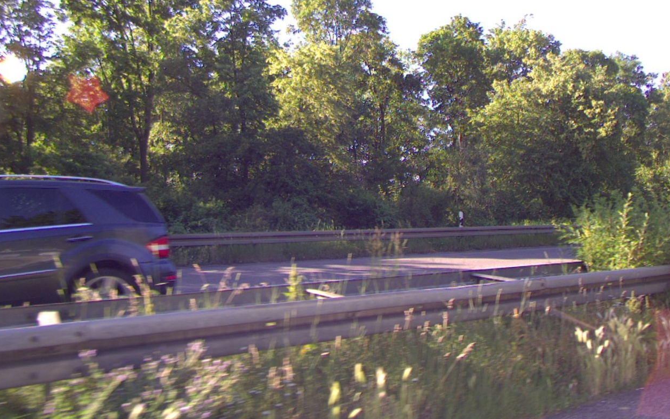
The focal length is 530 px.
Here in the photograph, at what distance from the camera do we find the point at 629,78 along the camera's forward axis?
192 ft

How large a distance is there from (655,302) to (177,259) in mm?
5201

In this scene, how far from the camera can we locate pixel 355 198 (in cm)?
2125

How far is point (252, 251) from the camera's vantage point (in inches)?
282

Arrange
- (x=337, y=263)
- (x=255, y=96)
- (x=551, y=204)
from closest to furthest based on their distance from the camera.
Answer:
(x=337, y=263) < (x=255, y=96) < (x=551, y=204)

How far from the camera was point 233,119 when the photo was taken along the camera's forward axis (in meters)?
21.3

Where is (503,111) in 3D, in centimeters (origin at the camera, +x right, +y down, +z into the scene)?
(926, -523, 2953)

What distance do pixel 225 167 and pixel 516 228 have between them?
11609 mm

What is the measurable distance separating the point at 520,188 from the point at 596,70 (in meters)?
6.74

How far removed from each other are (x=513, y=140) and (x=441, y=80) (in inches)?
695

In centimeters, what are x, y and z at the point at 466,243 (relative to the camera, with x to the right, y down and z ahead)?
(448, 111, 1850)

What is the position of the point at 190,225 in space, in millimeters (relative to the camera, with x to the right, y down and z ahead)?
(-1800, 187, 6516)

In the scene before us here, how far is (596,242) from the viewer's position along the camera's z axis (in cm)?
642

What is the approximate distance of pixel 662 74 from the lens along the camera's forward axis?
72.5 meters

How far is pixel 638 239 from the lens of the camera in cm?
614

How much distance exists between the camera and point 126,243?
6.12 m

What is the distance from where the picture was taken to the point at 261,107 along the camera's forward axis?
70.8ft

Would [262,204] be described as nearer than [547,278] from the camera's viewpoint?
No

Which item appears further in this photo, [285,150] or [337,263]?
[285,150]

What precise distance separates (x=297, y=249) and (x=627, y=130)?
154 feet

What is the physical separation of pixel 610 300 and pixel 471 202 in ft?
75.3

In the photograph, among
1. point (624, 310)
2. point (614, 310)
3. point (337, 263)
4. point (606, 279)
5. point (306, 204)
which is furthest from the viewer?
point (306, 204)
